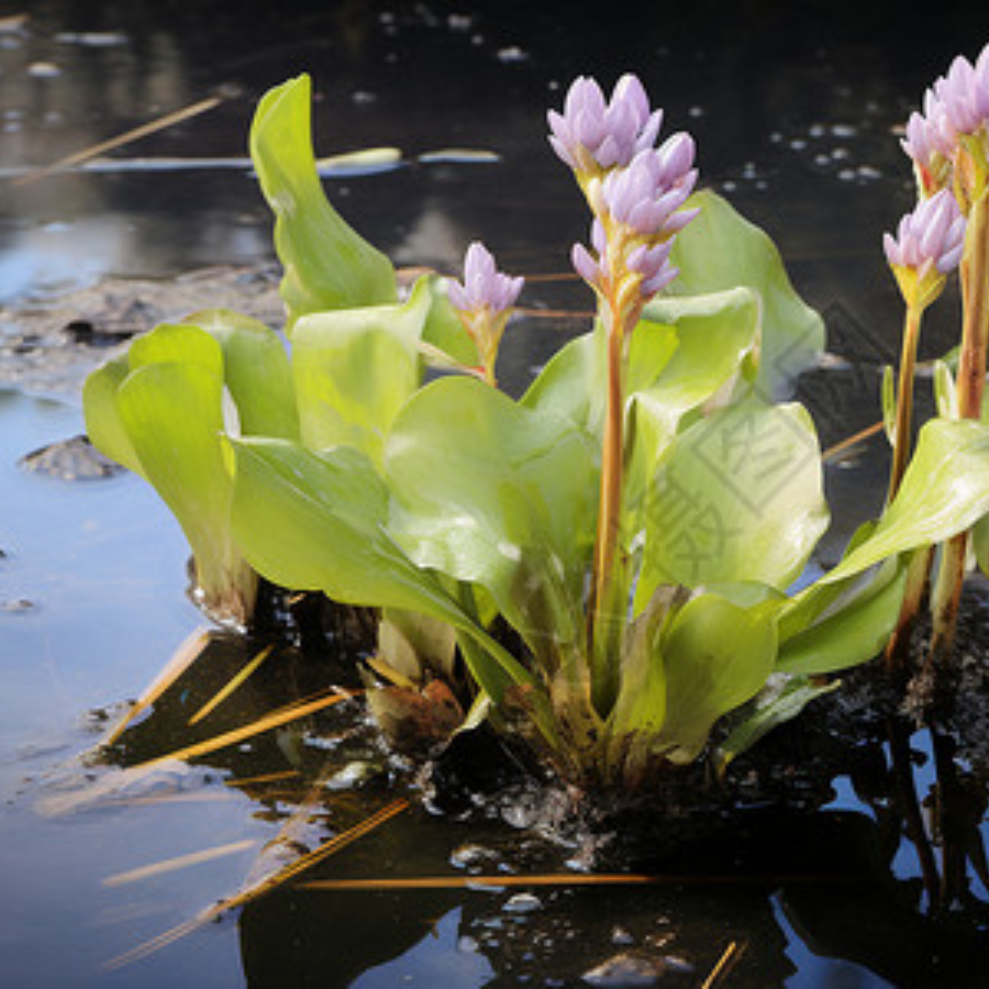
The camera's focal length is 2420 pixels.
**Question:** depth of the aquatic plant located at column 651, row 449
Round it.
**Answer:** about 34 inches

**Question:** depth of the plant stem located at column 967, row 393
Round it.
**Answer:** about 33 inches

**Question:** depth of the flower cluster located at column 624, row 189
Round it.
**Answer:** about 29 inches

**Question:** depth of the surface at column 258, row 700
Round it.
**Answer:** about 36 inches

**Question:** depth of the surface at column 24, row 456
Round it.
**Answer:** about 43 inches

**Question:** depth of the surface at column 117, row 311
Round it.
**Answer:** about 50 inches

